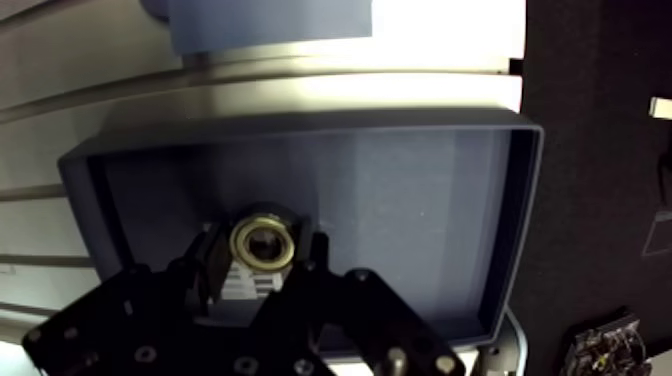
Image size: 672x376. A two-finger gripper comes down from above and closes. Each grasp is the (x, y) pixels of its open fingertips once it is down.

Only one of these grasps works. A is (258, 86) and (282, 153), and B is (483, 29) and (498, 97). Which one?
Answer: A

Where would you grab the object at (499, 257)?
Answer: [[286, 90], [291, 148]]

